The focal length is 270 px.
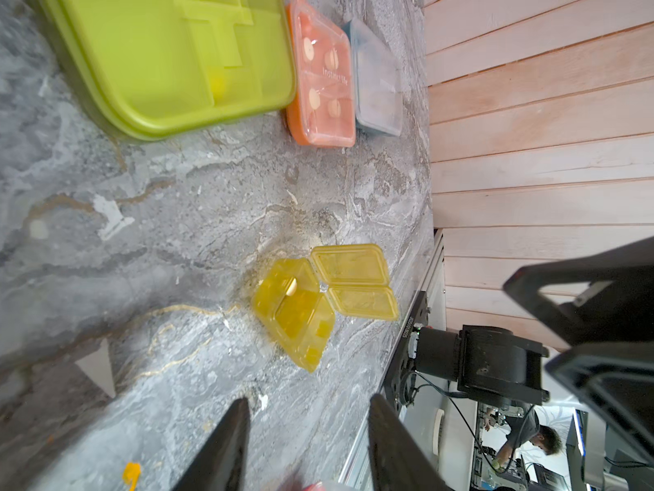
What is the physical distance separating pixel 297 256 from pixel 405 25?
344 mm

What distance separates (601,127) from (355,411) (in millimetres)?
571

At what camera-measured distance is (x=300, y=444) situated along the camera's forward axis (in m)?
0.191

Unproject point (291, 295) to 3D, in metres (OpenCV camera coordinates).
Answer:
(-0.022, 0.028, 0.162)

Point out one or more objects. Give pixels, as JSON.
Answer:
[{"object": "dark-haired person", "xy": [527, 438]}]

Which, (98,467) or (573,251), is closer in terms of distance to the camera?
(98,467)

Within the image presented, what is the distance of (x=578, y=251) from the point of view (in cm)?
56.7

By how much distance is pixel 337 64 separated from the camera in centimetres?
17.8

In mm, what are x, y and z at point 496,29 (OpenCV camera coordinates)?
(280, -337, 488)

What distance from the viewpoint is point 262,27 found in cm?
11.8

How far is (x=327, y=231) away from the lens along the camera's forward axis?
0.701 feet

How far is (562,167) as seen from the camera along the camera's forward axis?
524 mm

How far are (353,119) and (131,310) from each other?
0.174m

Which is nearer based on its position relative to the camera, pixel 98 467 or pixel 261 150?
pixel 98 467

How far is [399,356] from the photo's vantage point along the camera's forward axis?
1.219 ft

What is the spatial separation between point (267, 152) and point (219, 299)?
7.9cm

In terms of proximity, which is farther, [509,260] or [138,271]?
[509,260]

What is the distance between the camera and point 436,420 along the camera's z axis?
647 mm
